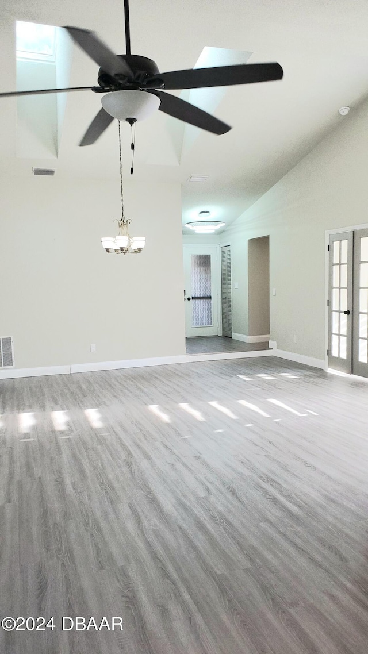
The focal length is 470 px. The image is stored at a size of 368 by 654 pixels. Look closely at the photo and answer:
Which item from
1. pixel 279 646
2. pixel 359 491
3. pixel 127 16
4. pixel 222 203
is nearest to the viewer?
pixel 279 646

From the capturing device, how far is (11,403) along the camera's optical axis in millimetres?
5551

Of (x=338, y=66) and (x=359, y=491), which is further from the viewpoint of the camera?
(x=338, y=66)

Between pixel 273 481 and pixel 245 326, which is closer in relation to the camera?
pixel 273 481

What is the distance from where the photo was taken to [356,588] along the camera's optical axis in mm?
2072

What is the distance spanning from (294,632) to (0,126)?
19.6 feet

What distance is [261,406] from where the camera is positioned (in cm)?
512

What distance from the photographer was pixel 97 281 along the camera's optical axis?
24.7 feet

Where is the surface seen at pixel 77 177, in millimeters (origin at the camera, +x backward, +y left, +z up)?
(-7277, 1648, 2315)

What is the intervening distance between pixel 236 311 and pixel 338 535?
26.4 feet

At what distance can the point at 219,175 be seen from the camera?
25.3 feet

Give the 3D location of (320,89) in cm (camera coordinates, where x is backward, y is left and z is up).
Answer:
(-570, -165, 287)

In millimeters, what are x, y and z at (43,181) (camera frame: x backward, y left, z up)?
(-7180, 2135, 2214)

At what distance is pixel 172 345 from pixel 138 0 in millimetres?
5128

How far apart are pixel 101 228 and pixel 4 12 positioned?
367 cm

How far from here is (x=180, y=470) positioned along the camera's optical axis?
3.42m

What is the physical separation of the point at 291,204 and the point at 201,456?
215 inches

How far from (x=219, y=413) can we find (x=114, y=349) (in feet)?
10.7

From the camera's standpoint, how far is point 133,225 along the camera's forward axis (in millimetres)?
7699

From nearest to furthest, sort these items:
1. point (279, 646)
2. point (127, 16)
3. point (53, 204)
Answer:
point (279, 646) → point (127, 16) → point (53, 204)

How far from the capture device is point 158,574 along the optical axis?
2.21m

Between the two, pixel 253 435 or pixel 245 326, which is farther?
pixel 245 326

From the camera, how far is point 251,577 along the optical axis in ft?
7.11
